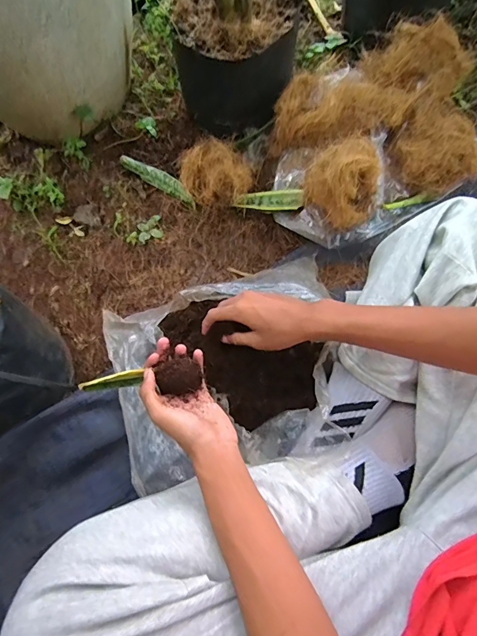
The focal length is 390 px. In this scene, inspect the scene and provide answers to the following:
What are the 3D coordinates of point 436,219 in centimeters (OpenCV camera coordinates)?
(25.4, -12.6, 50.2)

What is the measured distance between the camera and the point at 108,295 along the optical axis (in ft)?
2.191

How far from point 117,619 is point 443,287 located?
1.578ft

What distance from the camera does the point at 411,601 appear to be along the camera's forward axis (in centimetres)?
38.1

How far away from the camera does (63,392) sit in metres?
0.566

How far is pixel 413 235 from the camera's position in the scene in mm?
526

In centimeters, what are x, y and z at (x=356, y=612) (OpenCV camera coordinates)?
(11.9, 29.6, 38.5)

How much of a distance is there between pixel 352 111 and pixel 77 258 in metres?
0.546

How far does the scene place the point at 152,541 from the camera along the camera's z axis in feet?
1.268

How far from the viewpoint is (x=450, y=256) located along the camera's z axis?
46.9 cm

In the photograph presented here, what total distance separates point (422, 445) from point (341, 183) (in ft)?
1.225

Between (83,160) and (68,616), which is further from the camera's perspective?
(83,160)

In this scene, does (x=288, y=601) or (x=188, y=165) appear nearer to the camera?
(x=288, y=601)

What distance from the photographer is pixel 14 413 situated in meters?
0.494

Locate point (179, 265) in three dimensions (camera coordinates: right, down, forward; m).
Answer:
(-0.104, -0.092, 0.690)

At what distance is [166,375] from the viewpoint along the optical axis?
48.2cm

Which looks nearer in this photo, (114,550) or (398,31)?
(114,550)

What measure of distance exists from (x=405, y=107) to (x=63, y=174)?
60.2cm

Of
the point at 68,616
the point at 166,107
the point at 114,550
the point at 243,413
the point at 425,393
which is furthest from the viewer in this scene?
the point at 166,107

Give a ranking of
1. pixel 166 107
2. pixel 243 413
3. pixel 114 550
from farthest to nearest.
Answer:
pixel 166 107, pixel 243 413, pixel 114 550

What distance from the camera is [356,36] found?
762mm

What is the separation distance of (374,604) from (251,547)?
141 mm

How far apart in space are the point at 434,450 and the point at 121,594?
0.372 meters
